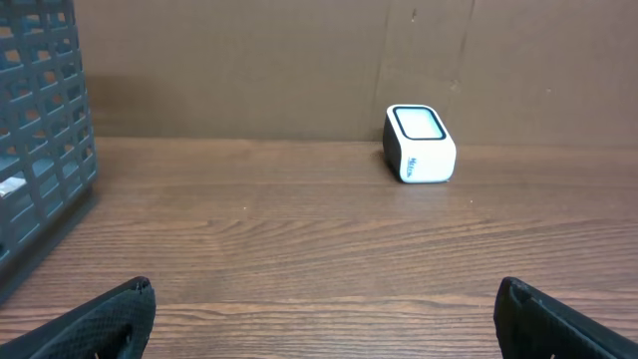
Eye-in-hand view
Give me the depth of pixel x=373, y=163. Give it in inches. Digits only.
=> 22.0
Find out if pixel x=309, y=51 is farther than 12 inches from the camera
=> yes
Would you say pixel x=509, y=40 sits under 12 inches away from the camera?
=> no
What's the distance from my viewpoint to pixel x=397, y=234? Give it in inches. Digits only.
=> 15.4
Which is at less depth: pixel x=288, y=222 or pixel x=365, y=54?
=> pixel x=288, y=222
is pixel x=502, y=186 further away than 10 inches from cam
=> yes
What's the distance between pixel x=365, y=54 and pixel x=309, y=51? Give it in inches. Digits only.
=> 3.8
